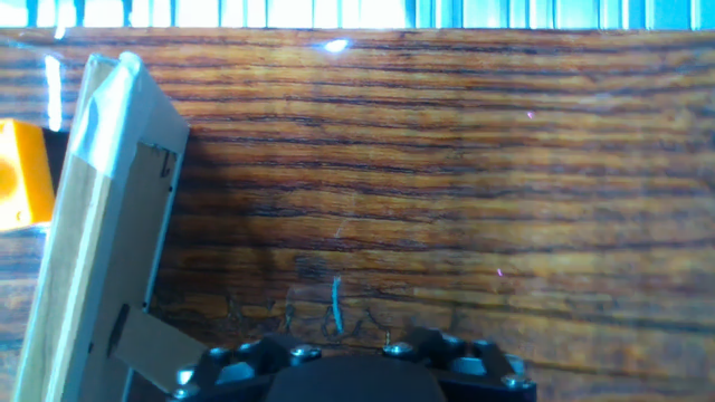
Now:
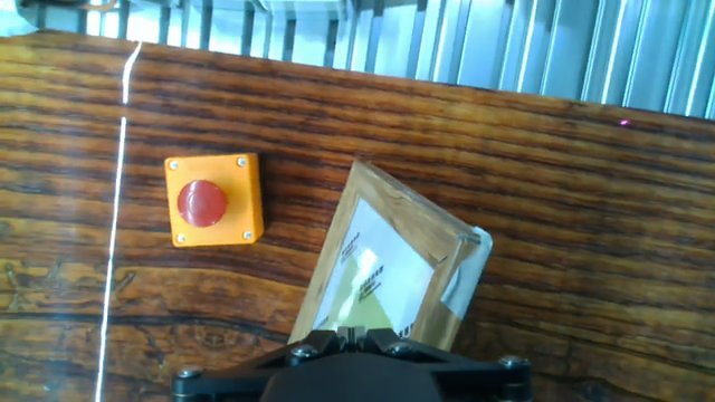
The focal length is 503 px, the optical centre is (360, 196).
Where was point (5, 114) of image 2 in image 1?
out of view
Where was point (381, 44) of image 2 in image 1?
out of view
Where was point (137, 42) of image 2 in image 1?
out of view
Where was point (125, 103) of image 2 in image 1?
out of view
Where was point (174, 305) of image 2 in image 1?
out of view
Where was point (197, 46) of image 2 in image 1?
out of view
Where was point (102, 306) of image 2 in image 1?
out of view
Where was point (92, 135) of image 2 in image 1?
out of view
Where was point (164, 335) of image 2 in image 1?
out of view
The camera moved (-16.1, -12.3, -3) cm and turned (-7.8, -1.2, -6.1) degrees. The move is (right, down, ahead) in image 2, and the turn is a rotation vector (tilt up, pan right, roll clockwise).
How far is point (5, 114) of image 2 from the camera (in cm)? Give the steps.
Same point in image 1: out of view, so can't triangulate
Depth by eye ~ 43.5 cm
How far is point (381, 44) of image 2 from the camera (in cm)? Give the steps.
Same point in image 1: out of view, so can't triangulate
Depth by eye ~ 42.4 cm
